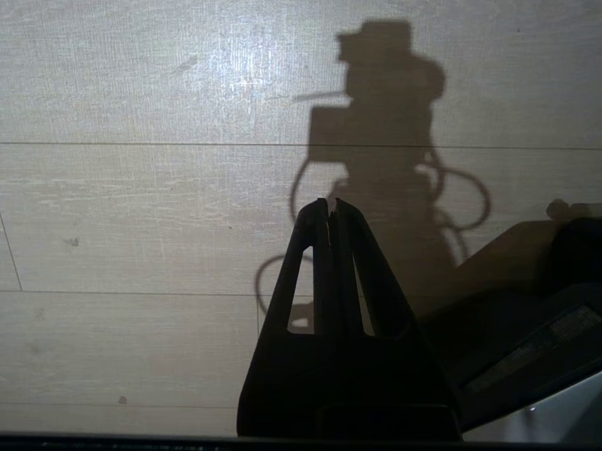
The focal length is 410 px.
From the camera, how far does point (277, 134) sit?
454 mm

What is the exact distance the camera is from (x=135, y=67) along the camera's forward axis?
42.6 centimetres

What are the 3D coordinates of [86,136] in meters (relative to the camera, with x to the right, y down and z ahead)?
(-0.241, -0.101, 0.452)

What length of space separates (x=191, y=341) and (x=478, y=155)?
1.439ft

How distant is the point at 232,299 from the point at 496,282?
0.34 meters

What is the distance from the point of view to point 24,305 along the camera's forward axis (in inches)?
21.20

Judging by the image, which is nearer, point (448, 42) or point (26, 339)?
point (448, 42)

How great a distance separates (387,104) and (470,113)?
0.303ft

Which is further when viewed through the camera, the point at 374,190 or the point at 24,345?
the point at 24,345

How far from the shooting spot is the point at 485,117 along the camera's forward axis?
45.0cm

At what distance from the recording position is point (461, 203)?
48.8 cm

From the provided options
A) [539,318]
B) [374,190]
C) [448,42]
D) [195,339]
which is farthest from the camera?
[195,339]

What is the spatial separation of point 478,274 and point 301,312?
0.764ft

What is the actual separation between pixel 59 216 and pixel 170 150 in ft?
0.55

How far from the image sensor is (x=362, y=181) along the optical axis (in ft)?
1.56

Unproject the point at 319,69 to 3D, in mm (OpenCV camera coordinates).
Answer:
(20, -165, 429)

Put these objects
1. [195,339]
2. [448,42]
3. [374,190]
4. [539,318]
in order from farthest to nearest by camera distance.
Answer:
[195,339]
[374,190]
[448,42]
[539,318]

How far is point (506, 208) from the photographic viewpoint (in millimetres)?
490

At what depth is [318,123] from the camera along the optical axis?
0.45m

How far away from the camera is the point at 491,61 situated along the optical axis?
1.404ft

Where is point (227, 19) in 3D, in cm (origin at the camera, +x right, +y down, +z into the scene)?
(-7.4, -20.9, 41.1)

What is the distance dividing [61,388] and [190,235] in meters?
0.34

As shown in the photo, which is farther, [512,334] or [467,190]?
[467,190]
